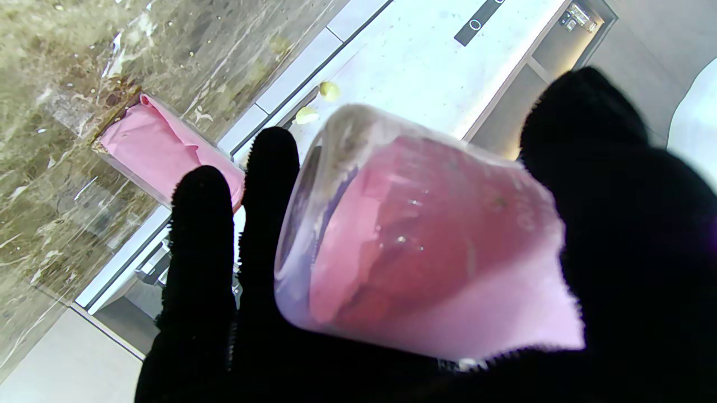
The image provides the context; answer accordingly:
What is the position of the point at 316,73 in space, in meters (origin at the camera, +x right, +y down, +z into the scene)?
(-0.068, -0.269, 0.648)

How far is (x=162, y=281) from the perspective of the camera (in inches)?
22.19

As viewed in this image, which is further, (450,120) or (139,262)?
(450,120)

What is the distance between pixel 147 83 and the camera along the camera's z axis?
8.54 inches

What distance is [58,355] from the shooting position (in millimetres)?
525

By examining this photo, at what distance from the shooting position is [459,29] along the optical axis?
72.4 centimetres

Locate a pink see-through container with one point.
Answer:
(425, 240)

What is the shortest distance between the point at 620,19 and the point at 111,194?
47.25 inches

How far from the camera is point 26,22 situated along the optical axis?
0.119 metres

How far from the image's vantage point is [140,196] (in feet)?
1.238

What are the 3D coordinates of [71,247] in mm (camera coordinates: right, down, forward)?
(-284, 49, 311)

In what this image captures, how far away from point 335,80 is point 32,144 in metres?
0.559

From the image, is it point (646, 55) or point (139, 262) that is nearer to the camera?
point (139, 262)

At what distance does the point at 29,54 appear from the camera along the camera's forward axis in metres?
0.129

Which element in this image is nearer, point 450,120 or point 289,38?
point 289,38

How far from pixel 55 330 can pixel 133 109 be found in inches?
21.87

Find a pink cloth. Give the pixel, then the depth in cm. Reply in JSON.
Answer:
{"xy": [162, 148], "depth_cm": 22.1}

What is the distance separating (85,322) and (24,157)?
0.528 meters

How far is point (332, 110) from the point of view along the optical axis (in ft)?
2.120
